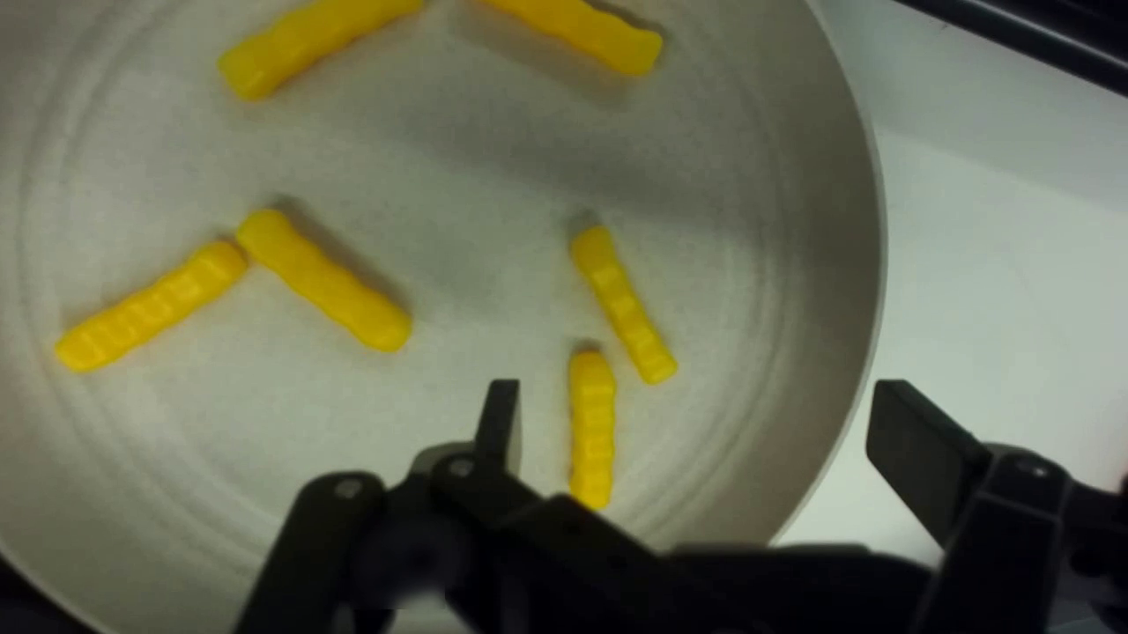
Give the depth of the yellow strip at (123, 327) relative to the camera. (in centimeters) about 17.2cm
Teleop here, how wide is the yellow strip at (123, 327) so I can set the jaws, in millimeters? about 12mm
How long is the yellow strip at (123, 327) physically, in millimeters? about 53mm
